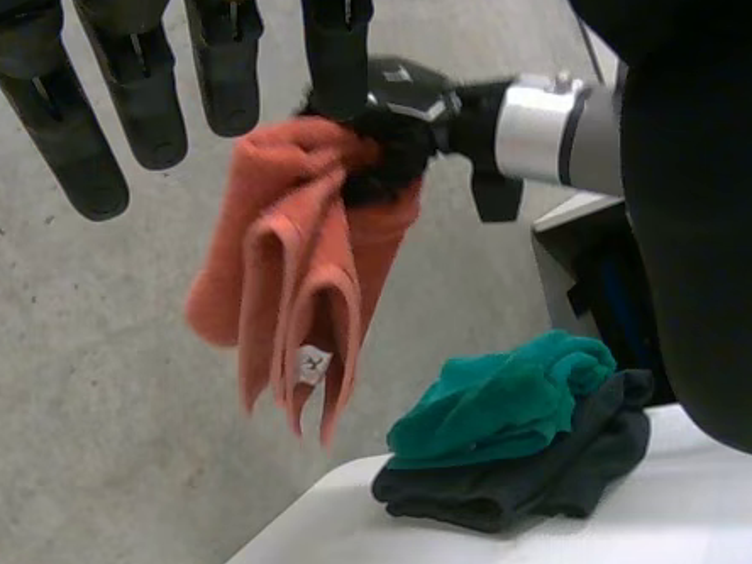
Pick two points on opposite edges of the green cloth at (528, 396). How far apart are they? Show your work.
Real span ~ 22.8 cm
Endpoints: (388, 435), (612, 373)
Apparent span = sqrt((612 - 388)**2 + (435 - 373)**2) = 232 px
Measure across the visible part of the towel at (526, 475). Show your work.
Real span ~ 23.0 cm
Endpoints: (425, 517), (649, 426)
Apparent span = sqrt((649 - 425)**2 + (517 - 426)**2) = 242 px
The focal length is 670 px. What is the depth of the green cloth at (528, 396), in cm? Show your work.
Distance from the camera = focal length * real span / apparent span = 670 * 22.8 / 232 = 65.8 cm
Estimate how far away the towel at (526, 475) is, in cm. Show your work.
Distance from the camera = focal length * real span / apparent span = 670 * 23.0 / 242 = 63.7 cm
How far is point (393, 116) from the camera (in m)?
0.433
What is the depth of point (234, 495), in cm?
83.8
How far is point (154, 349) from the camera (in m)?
0.795
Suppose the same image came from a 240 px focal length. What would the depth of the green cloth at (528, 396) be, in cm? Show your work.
Distance from the camera = focal length * real span / apparent span = 240 * 22.8 / 232 = 23.6 cm
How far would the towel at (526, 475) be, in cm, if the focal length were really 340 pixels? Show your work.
Distance from the camera = focal length * real span / apparent span = 340 * 23.0 / 242 = 32.3 cm
